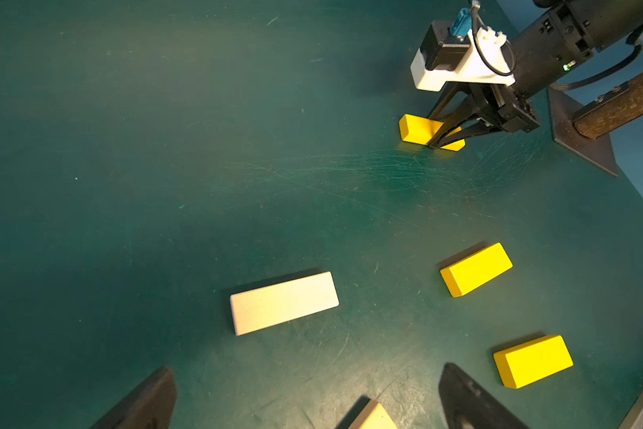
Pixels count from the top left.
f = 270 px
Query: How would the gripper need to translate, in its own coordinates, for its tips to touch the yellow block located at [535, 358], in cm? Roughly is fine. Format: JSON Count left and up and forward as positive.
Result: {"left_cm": -23, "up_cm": -16, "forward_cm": 11}
